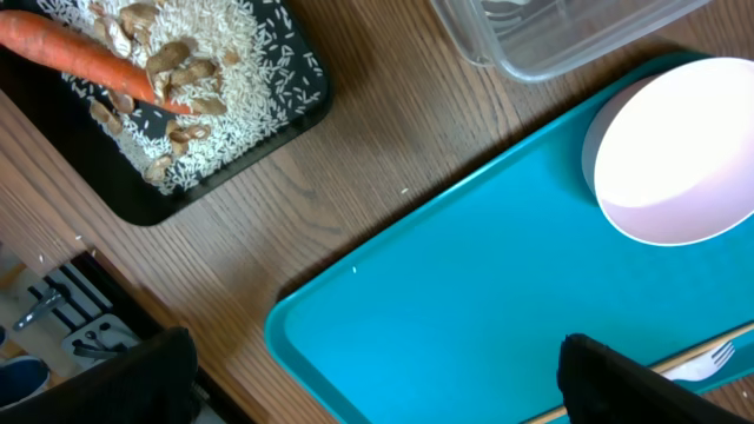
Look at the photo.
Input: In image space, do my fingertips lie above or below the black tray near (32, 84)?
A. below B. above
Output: A
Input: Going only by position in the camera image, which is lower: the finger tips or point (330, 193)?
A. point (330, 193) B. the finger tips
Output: B
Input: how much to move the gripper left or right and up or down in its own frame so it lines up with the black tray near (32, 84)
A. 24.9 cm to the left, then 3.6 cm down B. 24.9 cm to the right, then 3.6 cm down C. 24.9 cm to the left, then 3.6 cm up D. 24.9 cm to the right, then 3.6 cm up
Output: C
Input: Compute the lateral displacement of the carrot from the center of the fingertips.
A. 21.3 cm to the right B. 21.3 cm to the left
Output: B
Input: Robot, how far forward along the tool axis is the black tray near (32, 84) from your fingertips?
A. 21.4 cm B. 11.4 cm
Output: A
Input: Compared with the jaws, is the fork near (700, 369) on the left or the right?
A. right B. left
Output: A
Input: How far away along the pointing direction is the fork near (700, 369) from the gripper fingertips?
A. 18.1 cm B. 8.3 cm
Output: A
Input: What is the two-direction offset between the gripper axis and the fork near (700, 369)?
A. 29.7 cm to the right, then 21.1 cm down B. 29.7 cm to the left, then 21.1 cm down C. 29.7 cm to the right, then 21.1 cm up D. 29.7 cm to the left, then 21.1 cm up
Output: A
